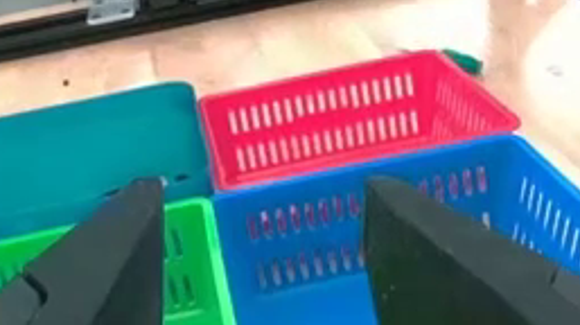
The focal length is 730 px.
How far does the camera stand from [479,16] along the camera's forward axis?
0.650m

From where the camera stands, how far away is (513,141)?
35.8 cm

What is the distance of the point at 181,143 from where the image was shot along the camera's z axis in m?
0.456

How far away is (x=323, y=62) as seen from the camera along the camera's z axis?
608 millimetres

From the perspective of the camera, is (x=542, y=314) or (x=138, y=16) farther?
(x=138, y=16)

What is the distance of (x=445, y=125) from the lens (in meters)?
0.459

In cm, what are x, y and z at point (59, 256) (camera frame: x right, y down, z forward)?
(-2.5, 1.0, 7.8)

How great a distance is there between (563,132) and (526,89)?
0.061 meters

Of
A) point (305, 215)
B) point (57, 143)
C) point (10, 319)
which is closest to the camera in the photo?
point (10, 319)

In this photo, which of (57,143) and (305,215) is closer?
(305,215)

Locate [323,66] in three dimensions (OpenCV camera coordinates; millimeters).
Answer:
(26, -79, 603)

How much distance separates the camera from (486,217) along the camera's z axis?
14.92 inches

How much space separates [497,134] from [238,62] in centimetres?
31.3

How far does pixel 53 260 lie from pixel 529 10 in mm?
628

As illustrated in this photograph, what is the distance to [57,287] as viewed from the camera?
71mm

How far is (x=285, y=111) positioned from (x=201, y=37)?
0.270m

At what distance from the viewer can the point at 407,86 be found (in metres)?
0.466

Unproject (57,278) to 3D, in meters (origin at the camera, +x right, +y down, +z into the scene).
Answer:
(-0.023, 0.012, 0.073)

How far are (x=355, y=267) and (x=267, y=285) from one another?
4.4 cm

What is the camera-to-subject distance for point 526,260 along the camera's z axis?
0.267 ft

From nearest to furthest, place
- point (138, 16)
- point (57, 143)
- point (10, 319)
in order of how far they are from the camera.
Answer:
1. point (10, 319)
2. point (57, 143)
3. point (138, 16)

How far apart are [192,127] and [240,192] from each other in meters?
0.115
